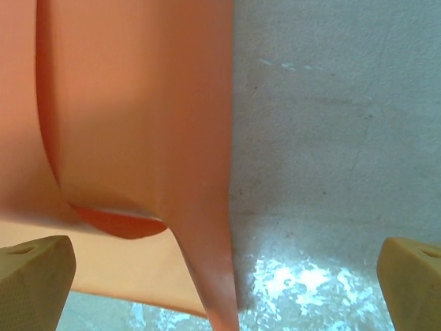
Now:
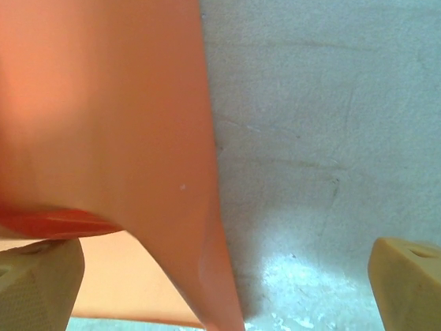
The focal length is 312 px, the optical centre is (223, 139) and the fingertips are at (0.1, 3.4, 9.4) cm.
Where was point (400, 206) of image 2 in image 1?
[431, 140]
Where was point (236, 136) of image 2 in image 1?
[271, 75]
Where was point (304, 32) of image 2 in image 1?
out of view
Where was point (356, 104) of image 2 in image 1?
[392, 42]
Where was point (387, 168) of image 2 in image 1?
[420, 103]
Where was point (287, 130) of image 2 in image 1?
[322, 68]
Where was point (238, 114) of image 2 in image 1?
[274, 53]
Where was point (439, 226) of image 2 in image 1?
out of view
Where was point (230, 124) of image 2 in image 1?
[266, 63]
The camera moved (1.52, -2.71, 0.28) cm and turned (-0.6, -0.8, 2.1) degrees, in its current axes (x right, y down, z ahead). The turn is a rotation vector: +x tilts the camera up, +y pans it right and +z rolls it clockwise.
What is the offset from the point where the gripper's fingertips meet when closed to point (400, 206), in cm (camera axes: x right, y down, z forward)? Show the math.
Same point in image 1: (431, 140)
Lens distortion: small
Without the rotation = (431, 140) rotated by (0.6, 0.8, -2.1) degrees = (437, 129)
Disparity in y = 129 - 206 = -77 px
Pixels from centre = 129 - 139 = -10 px
Depth = (focal length * move down - pixels from centre * move ahead) / disparity = (312 * (-2.71) - (-10) * 0.28) / (-77) = (-845.52 - (-2.8)) / (-77) = -842.72 / (-77) = 10.9 cm
Right of the camera = (x - centre x) * depth / focal length = (400 - 223) * 10.9 / 312 = 6.2 cm
Down from the camera = (y - centre y) * depth / focal length = (206 - 139) * 10.9 / 312 = 2.3 cm
Offset = (right, down, depth) - fingertips = (6.2, 2.3, 10.9) - (0.1, 3.4, 9.4) = (6.1, -1.1, 1.5) cm
Between the fingers? no
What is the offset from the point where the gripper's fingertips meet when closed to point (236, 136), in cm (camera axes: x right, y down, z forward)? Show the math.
Same point in image 1: (271, 75)
Lens distortion: small
Without the rotation = (271, 75) rotated by (0.6, 0.8, -2.1) degrees = (273, 70)
Disparity in y = 70 - 136 = -66 px
Pixels from centre = 70 - 139 = -69 px
Depth = (focal length * move down - pixels from centre * move ahead) / disparity = (312 * (-2.71) - (-69) * 0.28) / (-66) = (-845.52 - (-19.32)) / (-66) = -826.2 / (-66) = 12.5 cm
Right of the camera = (x - centre x) * depth / focal length = (236 - 223) * 12.5 / 312 = 0.5 cm
Down from the camera = (y - centre y) * depth / focal length = (136 - 139) * 12.5 / 312 = -0.1 cm
Offset = (right, down, depth) - fingertips = (0.5, -0.1, 12.5) - (0.1, 3.4, 9.4) = (0.4, -3.5, 3.1) cm
Between the fingers? no
